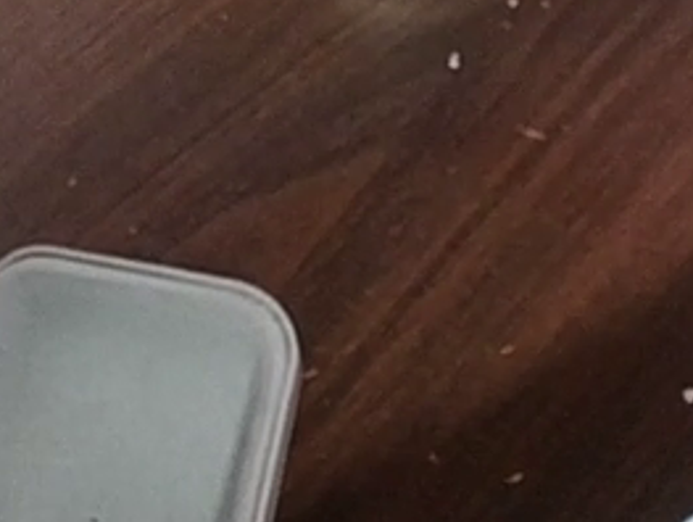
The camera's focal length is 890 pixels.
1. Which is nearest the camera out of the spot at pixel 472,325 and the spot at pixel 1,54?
spot at pixel 472,325
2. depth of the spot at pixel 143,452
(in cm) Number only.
17.3
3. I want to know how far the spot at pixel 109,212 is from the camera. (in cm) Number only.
19.2
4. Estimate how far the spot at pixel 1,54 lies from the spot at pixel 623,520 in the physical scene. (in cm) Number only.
18.0
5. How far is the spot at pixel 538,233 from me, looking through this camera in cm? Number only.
18.5
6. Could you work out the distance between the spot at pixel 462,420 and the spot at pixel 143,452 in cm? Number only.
6.5
